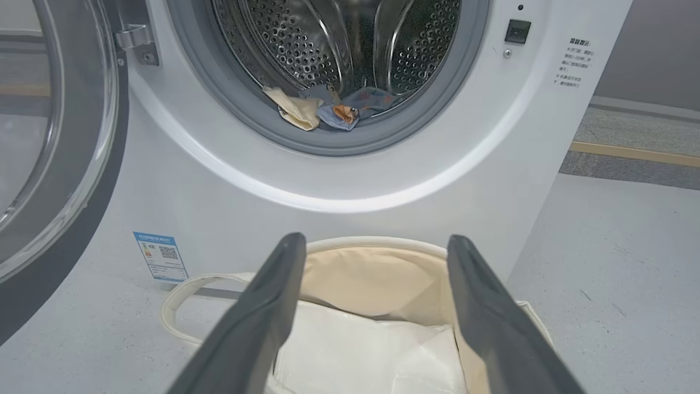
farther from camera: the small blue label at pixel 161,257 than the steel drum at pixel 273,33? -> nope
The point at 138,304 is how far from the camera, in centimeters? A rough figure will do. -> 66
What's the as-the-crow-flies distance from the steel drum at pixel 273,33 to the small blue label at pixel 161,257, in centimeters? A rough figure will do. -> 48
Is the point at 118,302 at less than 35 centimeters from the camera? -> nope
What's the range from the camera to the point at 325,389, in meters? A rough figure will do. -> 0.44
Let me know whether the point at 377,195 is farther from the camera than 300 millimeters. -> yep
